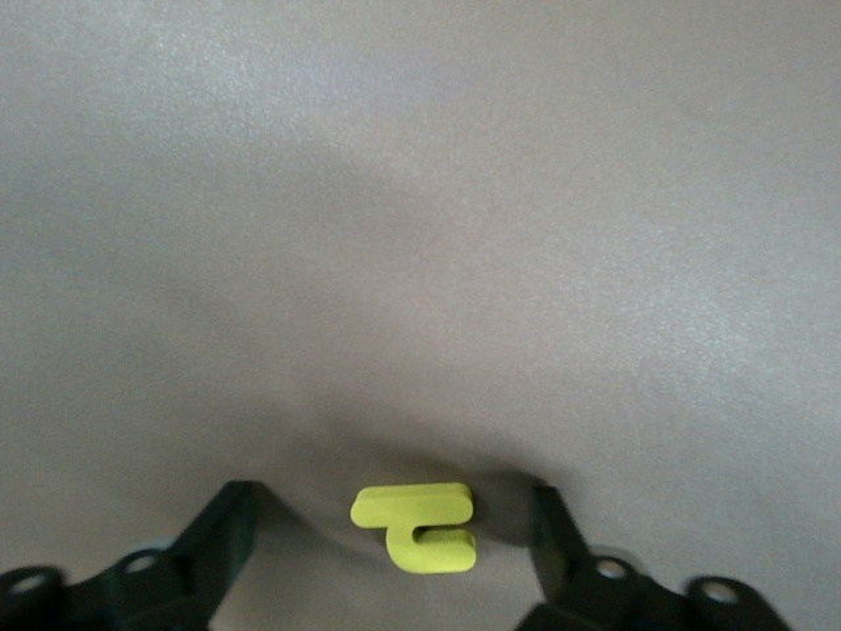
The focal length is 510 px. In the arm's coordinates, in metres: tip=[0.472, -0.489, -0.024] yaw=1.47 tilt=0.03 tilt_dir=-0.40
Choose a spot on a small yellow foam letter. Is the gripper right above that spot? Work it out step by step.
Small yellow foam letter: at (413, 512)
Spot straight below the gripper: (392, 513)
Error right in the image ≈ 0.008 m
Error up in the image ≈ 0.012 m
Image right, in the arm's axes = (cos(yaw), sin(yaw)) = (cos(1.47), sin(1.47)) = (0.101, 0.995)
Image up, in the arm's axes = (-sin(yaw), cos(yaw)) = (-0.995, 0.101)
Move = error right × image right + error up × image up = 0.008 × (0.101, 0.995) + 0.012 × (-0.995, 0.101) = (-0.011, 0.009) m
Target = tip + move = (0.472, -0.489) + (-0.011, 0.009) = (0.461, -0.480) m
Distance to move = √((-0.011)² + 0.009²) = 0.014 m
Lined up (within 0.02 m)? 0.014 < 0.02, so yes
